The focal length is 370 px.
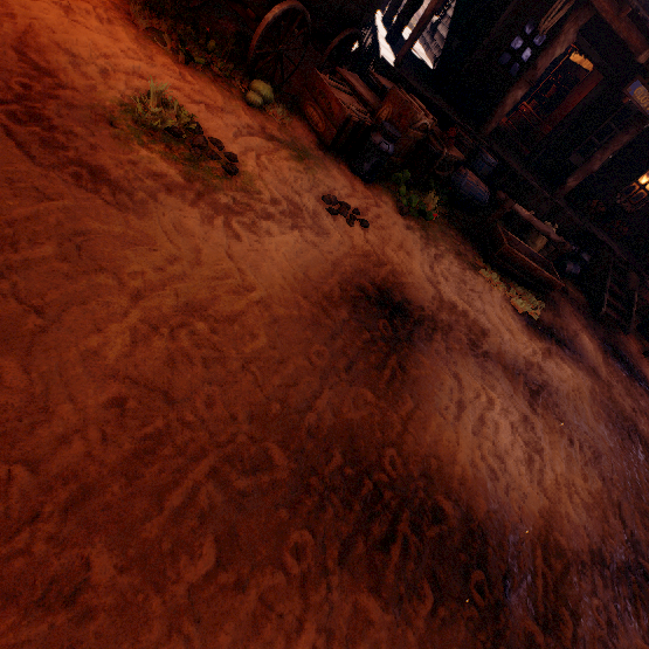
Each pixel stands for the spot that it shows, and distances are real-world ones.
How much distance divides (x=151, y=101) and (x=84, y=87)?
54 cm

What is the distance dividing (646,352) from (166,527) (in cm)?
1087

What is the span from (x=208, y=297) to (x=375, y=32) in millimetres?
10197

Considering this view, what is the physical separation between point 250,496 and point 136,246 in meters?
1.88

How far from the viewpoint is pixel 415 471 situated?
2.78 metres

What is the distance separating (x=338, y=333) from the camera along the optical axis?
3.30 meters

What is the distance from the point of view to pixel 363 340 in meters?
3.42

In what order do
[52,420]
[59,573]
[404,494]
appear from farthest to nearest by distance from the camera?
1. [404,494]
2. [52,420]
3. [59,573]

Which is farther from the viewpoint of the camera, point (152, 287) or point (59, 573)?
point (152, 287)

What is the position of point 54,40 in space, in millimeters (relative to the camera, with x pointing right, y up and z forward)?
(-2505, 2640, 3668)

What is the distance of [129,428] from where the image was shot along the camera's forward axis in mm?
1979

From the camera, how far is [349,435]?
2682mm

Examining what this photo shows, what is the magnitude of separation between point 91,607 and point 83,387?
0.99 meters

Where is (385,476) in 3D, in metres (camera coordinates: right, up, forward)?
(0.44, -1.08, 2.61)

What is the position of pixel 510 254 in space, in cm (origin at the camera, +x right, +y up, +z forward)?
(309, 115, 609)

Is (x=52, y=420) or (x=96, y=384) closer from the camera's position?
(x=52, y=420)

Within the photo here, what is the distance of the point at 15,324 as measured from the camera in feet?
6.56

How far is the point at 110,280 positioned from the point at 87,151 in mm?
1311

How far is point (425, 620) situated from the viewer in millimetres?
2153

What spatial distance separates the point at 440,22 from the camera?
11.9m

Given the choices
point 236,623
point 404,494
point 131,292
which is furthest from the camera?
point 404,494

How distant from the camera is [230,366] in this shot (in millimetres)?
2518

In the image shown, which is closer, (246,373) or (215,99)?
(246,373)
